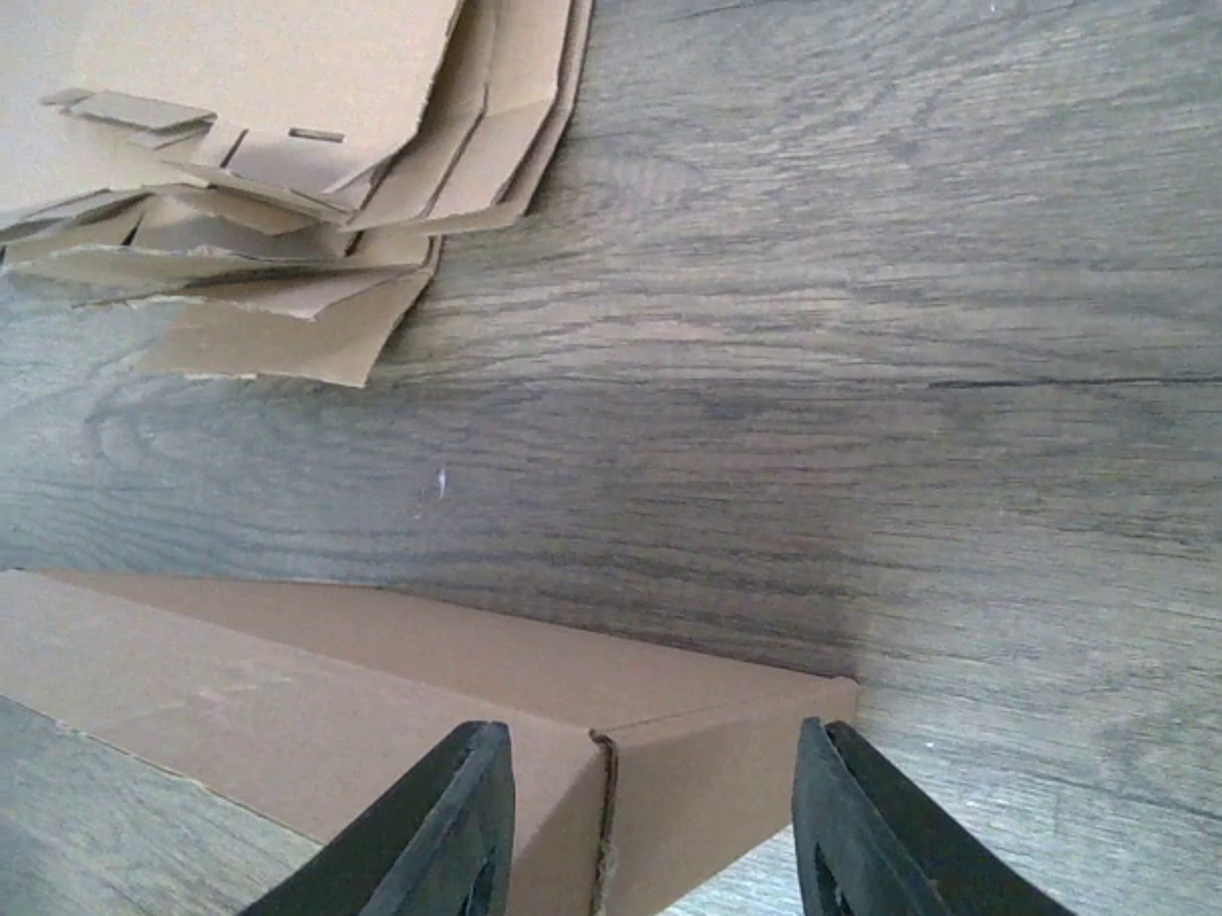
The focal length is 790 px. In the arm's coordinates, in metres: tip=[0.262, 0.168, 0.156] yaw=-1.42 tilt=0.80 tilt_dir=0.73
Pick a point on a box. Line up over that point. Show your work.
Box: pixel (292, 695)
Going straight down, the gripper lands at: (907, 701)
Offset right in the image ≈ -0.079 m
Offset up in the image ≈ 0.006 m
Image right, in the arm's axes = (cos(yaw), sin(yaw)) = (cos(-1.42), sin(-1.42)) = (0.150, -0.989)
Image up, in the arm's axes = (-sin(yaw), cos(yaw)) = (0.989, 0.150)
Move = offset right × image right + offset up × image up = -0.079 × (0.150, -0.989) + 0.006 × (0.989, 0.150) = (-0.006, 0.079) m
New position = tip + move = (0.262, 0.168) + (-0.006, 0.079) = (0.256, 0.247) m
Length of the move = √((-0.006)² + 0.079²) = 0.079 m
Lined up before the move (within 0.02 m)? 0.079 ≥ 0.02, so no
